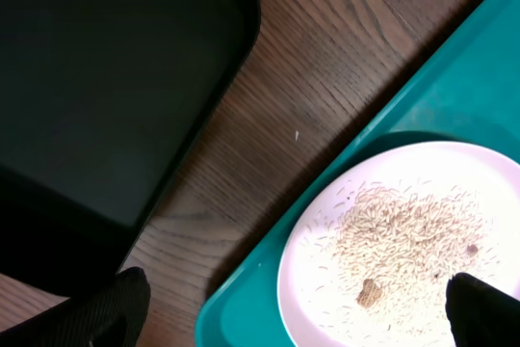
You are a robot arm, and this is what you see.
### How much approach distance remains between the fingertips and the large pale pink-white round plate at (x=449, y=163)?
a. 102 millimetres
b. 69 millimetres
a. 102 millimetres

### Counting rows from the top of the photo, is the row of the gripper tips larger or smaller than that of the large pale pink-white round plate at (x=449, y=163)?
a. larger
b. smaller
a. larger

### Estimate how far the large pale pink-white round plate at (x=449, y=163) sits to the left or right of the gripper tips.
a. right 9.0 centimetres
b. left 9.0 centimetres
a. right 9.0 centimetres

